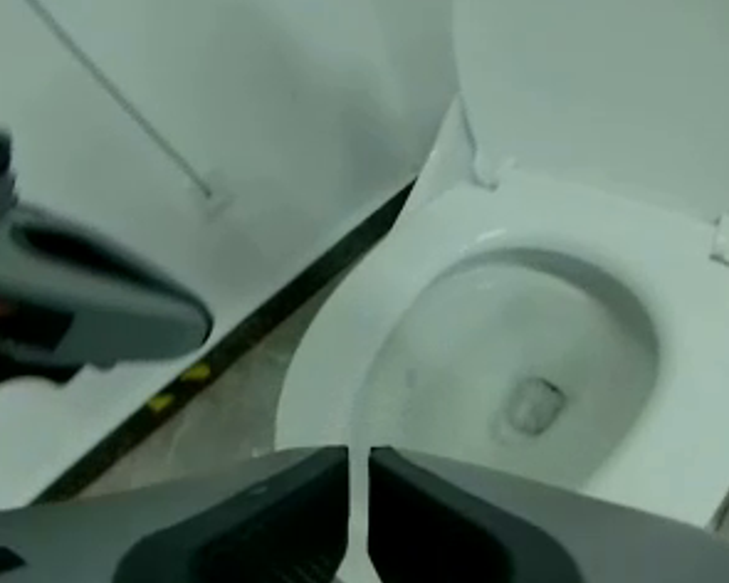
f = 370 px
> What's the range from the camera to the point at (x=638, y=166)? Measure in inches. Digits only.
12.4
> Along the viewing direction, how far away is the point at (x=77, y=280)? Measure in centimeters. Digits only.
10.9
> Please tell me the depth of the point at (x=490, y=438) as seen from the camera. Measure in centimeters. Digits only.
47.7
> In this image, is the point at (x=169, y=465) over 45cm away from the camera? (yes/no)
Yes
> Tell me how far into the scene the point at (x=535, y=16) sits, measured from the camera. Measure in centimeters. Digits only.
31.1
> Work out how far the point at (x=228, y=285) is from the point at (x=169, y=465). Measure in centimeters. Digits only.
45.3
